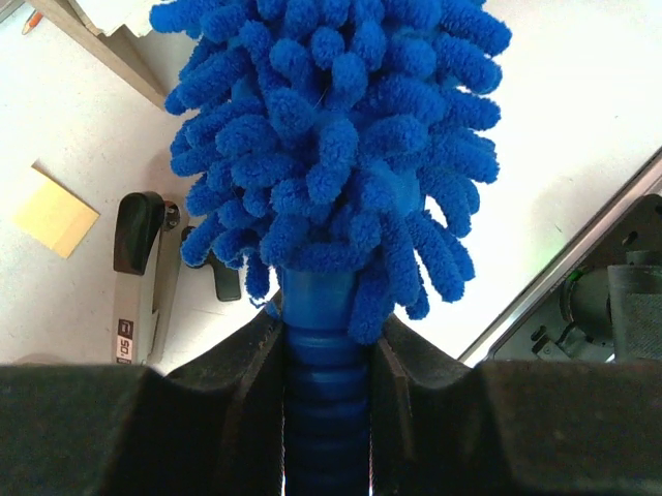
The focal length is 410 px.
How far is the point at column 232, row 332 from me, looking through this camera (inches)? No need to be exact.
14 in or so.
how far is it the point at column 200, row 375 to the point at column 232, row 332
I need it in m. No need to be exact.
It's about 0.30 m.
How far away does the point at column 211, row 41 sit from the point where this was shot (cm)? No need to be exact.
10 cm, roughly.
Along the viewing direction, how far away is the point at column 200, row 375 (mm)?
The depth is 73 mm.
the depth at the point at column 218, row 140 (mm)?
Somewhere near 94 mm.
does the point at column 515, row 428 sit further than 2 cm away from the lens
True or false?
True
